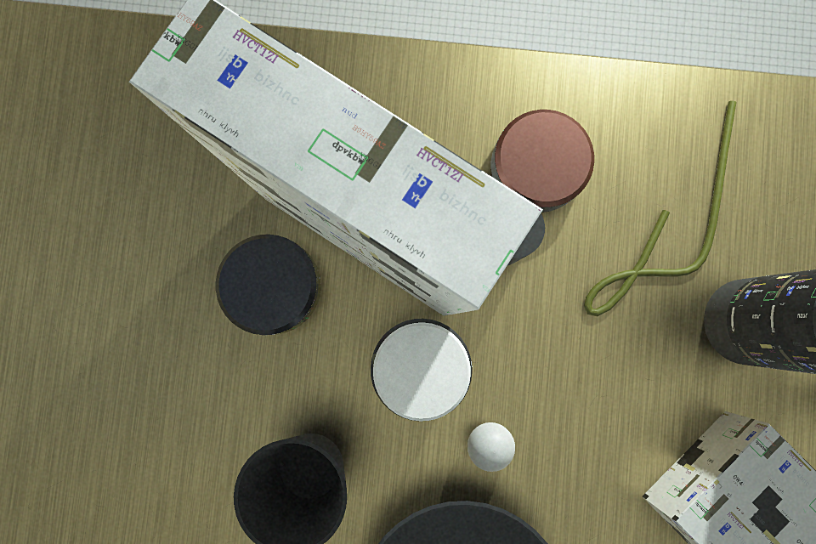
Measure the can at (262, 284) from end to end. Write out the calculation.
Real span ~ 8.7 cm
Opposite edges: (216, 284), (320, 284)
Span in pixels = 320 - 216 = 104 px
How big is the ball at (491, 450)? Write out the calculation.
Real span ~ 3.8 cm
Opposite edges: (491, 422), (491, 471)
Span in pixels = 471 - 422 = 49 px
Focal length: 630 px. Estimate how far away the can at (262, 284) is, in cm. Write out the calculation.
Distance from the camera = focal length * real span / span in pixels = 630 * 8.7 / 104 = 52.7 cm
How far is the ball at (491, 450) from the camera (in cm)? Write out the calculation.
Distance from the camera = focal length * real span / span in pixels = 630 * 3.8 / 49 = 48.9 cm
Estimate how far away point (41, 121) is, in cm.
57.1
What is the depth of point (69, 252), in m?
0.56
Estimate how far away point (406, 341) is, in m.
0.43
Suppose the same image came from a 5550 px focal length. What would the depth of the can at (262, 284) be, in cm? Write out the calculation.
Distance from the camera = focal length * real span / span in pixels = 5550 * 8.7 / 104 = 464.3 cm
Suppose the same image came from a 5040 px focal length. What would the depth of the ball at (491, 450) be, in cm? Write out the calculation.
Distance from the camera = focal length * real span / span in pixels = 5040 * 3.8 / 49 = 390.9 cm
